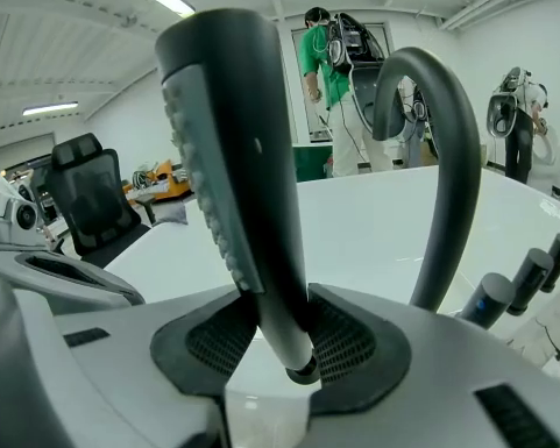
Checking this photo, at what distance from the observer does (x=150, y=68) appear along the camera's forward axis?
2.147 meters

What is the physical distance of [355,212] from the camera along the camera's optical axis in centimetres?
75.6

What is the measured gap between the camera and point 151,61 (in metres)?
2.058

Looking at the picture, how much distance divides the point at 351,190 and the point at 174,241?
0.780 m

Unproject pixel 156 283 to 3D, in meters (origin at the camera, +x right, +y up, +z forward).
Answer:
(-0.384, -0.197, 0.485)

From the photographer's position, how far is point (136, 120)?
287.8 centimetres

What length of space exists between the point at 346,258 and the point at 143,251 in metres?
0.841

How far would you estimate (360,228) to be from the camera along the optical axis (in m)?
0.774

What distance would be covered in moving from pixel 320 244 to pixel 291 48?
126.02 inches

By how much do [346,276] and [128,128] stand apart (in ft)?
16.609

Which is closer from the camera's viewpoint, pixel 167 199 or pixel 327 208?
pixel 327 208

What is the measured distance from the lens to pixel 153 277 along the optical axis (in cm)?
49.2

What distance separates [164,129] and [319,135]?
126.07 inches

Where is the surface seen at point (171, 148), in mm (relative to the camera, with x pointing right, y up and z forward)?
(-2328, 1544, 3167)

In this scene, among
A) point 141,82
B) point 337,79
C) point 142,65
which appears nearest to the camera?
point 337,79

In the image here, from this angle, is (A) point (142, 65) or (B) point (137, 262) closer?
(B) point (137, 262)

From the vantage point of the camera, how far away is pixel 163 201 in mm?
3190

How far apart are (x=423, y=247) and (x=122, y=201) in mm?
1845

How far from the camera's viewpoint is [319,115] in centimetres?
262.4

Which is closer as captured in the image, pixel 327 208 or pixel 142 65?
pixel 327 208

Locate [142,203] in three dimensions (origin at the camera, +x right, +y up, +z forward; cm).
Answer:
(-78.4, 9.6, 85.2)

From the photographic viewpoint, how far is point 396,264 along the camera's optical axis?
78.0 cm

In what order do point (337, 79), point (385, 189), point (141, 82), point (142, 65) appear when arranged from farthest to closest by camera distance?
point (141, 82) → point (142, 65) → point (337, 79) → point (385, 189)
